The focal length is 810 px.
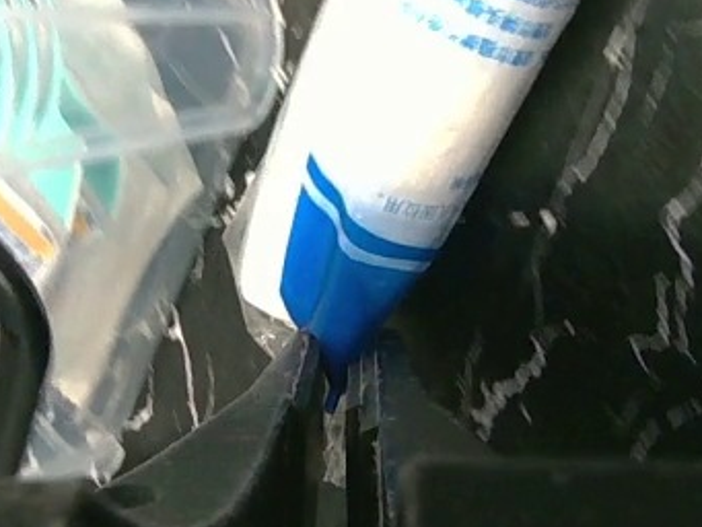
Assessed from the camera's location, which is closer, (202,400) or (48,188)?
(48,188)

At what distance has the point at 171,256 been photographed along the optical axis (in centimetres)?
19.3

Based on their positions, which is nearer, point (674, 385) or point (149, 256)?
point (674, 385)

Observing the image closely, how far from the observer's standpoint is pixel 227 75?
0.525ft

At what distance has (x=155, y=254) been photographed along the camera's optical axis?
193mm

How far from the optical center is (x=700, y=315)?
0.12 metres

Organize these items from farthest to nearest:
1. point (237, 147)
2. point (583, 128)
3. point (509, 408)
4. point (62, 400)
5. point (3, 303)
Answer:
point (62, 400) → point (237, 147) → point (509, 408) → point (583, 128) → point (3, 303)

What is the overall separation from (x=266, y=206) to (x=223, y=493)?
0.224 ft

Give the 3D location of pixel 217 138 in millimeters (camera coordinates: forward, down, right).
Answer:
(171, -26, -28)

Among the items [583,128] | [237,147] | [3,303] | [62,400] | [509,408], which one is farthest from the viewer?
[62,400]

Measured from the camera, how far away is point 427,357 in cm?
15.6

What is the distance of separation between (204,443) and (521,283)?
2.72 inches

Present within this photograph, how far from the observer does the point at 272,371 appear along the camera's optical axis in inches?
4.69

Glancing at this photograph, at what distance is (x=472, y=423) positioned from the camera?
0.15 m

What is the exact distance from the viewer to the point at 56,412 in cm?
23.2

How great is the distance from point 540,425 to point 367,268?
46 mm

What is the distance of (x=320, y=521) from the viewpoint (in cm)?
18.6

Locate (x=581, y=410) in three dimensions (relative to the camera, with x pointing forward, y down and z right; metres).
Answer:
(0.139, 0.025, 0.040)

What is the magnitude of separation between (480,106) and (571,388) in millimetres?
55

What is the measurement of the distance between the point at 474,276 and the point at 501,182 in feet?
0.06

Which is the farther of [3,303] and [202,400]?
[202,400]

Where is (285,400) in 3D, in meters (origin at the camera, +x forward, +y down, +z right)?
(0.105, 0.018, -0.008)

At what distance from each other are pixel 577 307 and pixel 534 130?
3.0cm
